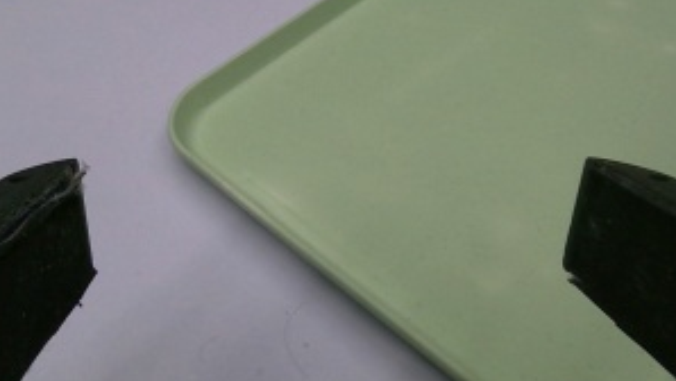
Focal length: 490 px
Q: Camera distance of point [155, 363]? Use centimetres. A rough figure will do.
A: I'd say 16 cm.
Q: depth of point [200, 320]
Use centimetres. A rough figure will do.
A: The camera is 17 cm from point [200, 320].
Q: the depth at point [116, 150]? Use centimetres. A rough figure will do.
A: 23 cm.
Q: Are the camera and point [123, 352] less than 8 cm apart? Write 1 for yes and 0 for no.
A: 0
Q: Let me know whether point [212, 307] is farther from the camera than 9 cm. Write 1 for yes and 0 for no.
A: 1
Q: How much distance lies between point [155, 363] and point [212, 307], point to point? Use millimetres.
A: Straight line: 27 mm.
